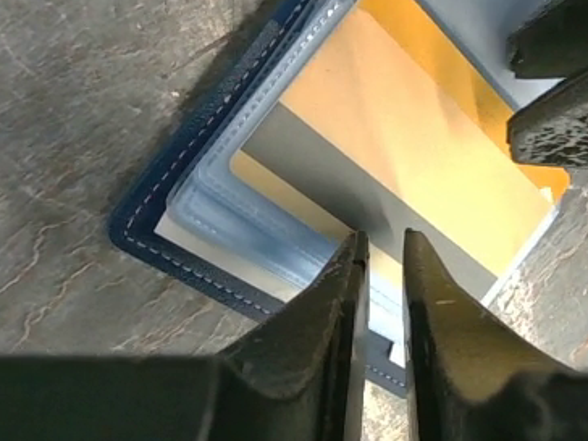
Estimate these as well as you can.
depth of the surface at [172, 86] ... 5.3 in.
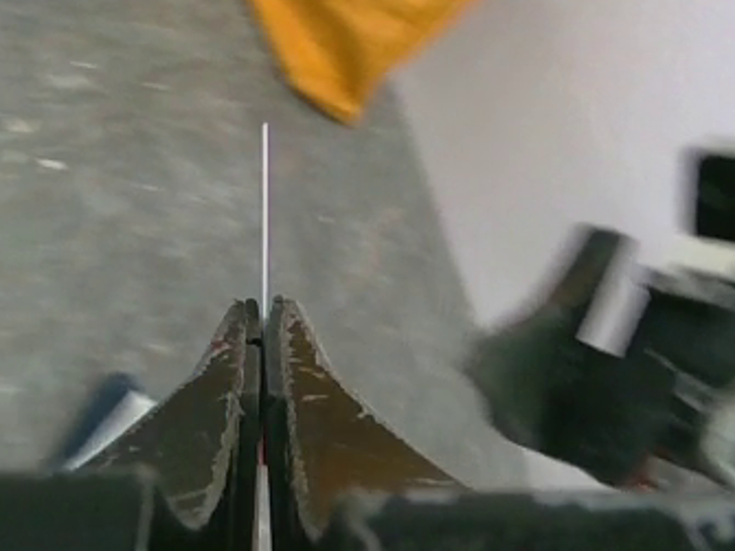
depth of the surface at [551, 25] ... 33.2 in.
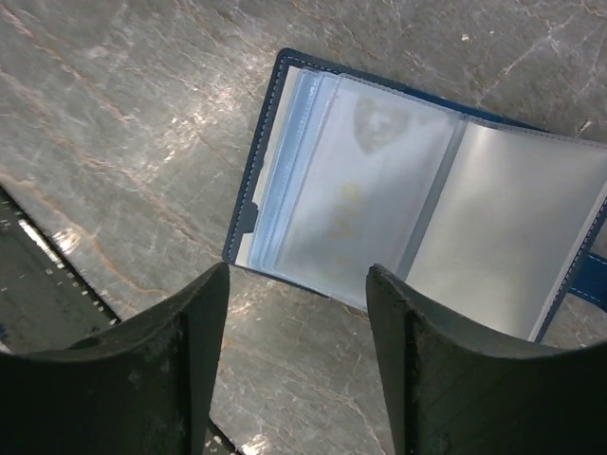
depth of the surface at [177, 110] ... 6.8 in.
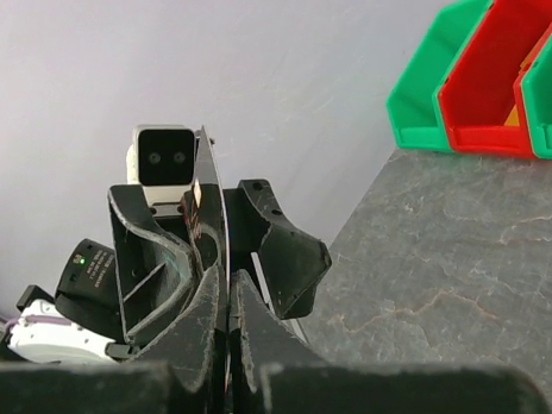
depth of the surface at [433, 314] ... 18.5 in.
